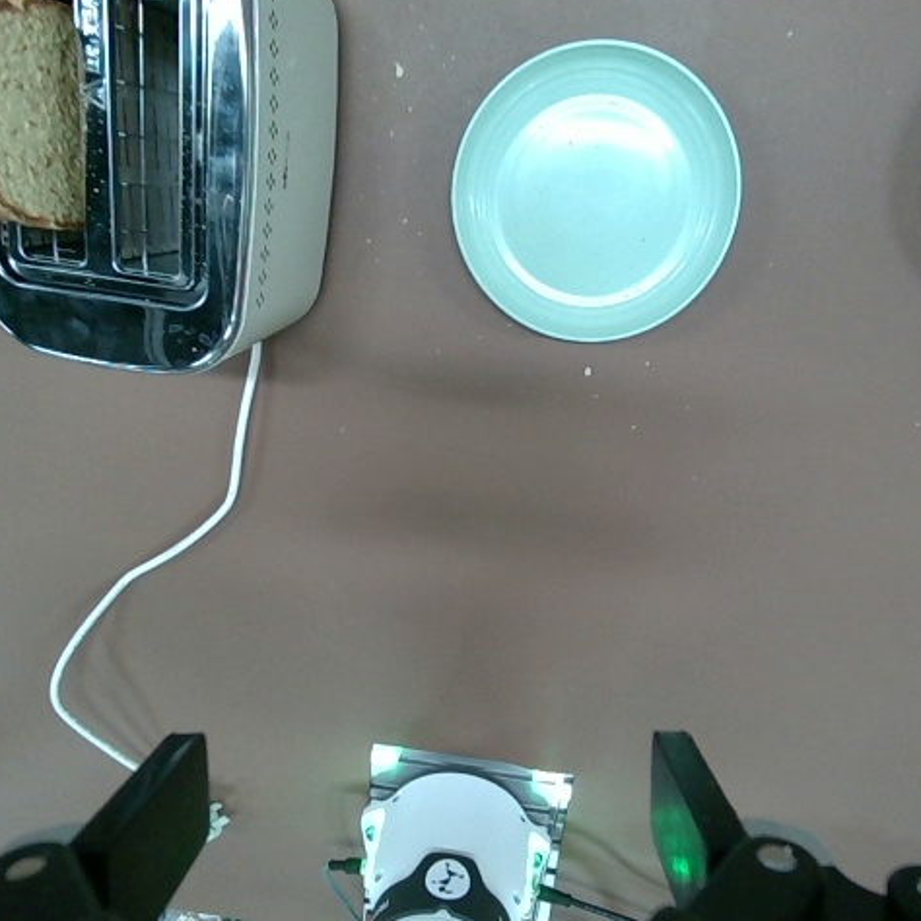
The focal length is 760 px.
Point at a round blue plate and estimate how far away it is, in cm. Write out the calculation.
Location: (597, 173)
Endpoints: (491, 296), (702, 85)
Apparent span = sqrt((702 - 491)^2 + (296 - 85)^2) = 298 px
True span ≈ 19.7 cm
Depth = focal length * true span / apparent span = 760 * 19.7 / 298 = 50.2 cm
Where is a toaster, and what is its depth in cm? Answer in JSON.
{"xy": [208, 94], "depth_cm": 36.7}
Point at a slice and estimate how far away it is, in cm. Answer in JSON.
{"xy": [4, 51], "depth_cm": 34.5}
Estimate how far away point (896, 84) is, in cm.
50.3
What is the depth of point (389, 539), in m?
0.646
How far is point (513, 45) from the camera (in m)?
0.511
